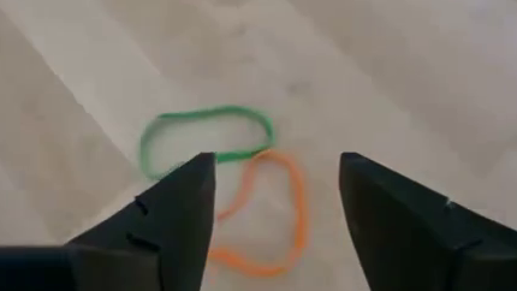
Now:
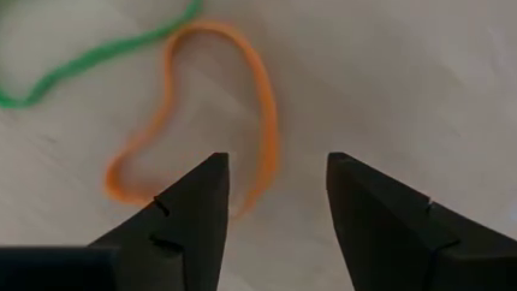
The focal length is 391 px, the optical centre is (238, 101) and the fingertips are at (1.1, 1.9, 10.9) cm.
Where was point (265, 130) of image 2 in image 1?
[298, 223]
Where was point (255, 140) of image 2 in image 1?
[292, 228]
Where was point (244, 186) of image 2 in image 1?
[281, 258]
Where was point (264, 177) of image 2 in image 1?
[295, 254]
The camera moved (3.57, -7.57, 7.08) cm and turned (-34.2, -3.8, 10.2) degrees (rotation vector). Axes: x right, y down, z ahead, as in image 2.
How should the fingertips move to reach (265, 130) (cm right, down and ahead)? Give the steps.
In image 1: (298, 223)
Lens distortion: small
Corrected for the turn = (298, 223) rotated by (34.2, 3.8, -10.2) degrees = (325, -32)
Shift in y = -32 - 130 = -162 px
Pixels from centre = -32 - 101 = -133 px
Depth = (focal length × move down - pixels from centre × move ahead) / shift = (391 × (-7.57) - (-133) × 7.08) / (-162) = (-2959.87 - (-941.64)) / (-162) = -2018.23 / (-162) = 12.5 cm
Right of the camera = (x - centre x) × depth / focal length = (265 - 238) × 12.5 / 391 = 0.9 cm
Down from the camera = (y - centre y) × depth / focal length = (130 - 101) × 12.5 / 391 = 0.9 cm
From the fingertips = (right, down, depth) - fingertips = (0.9, 0.9, 12.5) - (1.1, 1.9, 10.9) = (-0.2, -1.0, 1.6) cm
Between the fingers? no
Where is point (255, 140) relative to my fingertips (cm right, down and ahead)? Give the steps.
In image 1: (292, 228)
Lens distortion: small
Corrected for the turn = (292, 228) rotated by (34.2, 3.8, -10.2) degrees = (320, -26)
Shift in y = -26 - 140 = -166 px
Pixels from centre = -26 - 101 = -127 px
Depth = (focal length × move down - pixels from centre × move ahead) / shift = (391 × (-7.57) - (-127) × 7.08) / (-166) = (-2959.87 - (-899.16)) / (-166) = -2060.71 / (-166) = 12.4 cm
Right of the camera = (x - centre x) × depth / focal length = (255 - 238) × 12.4 / 391 = 0.5 cm
Down from the camera = (y - centre y) × depth / focal length = (140 - 101) × 12.4 / 391 = 1.2 cm
From the fingertips = (right, down, depth) - fingertips = (0.5, 1.2, 12.4) - (1.1, 1.9, 10.9) = (-0.6, -0.7, 1.5) cm
Between the fingers? no
